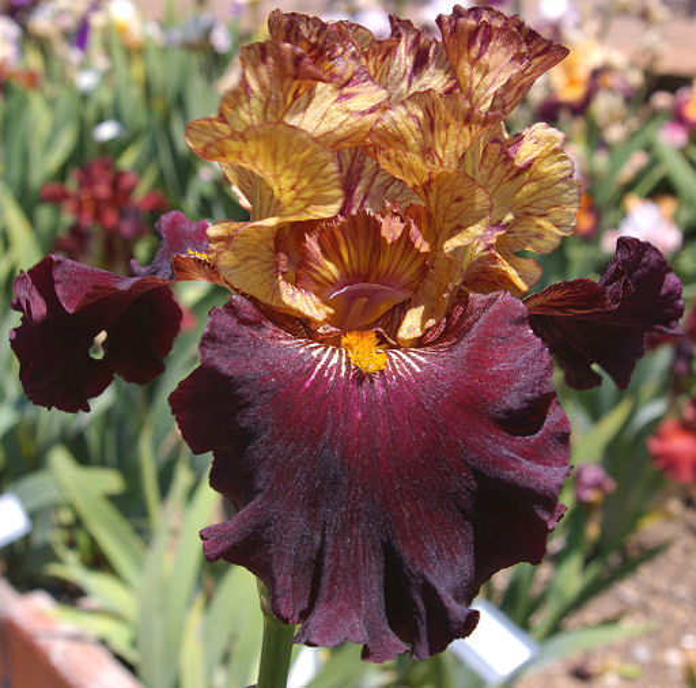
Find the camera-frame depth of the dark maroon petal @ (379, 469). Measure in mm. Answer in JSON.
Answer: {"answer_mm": 239}
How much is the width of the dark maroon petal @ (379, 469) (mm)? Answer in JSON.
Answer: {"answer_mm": 71}
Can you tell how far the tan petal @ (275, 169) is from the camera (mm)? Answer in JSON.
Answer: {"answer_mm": 247}
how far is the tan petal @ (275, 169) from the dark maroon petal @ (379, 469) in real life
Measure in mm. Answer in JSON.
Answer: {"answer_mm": 62}
